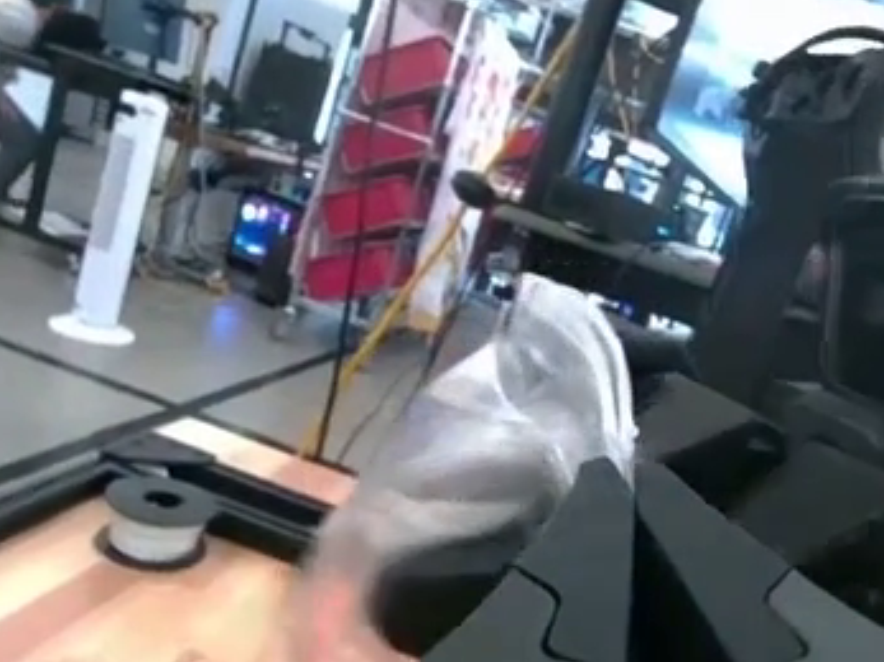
Let's figure out how wide the small spool at column 149, row 541 is.
1) 10.3 cm
2) 5.4 cm
=> 2)
What's the distance to the small spool at column 149, row 541 from the camera position?
1) 143.1 cm
2) 51.3 cm
3) 85.7 cm
4) 239.0 cm
=> 2)
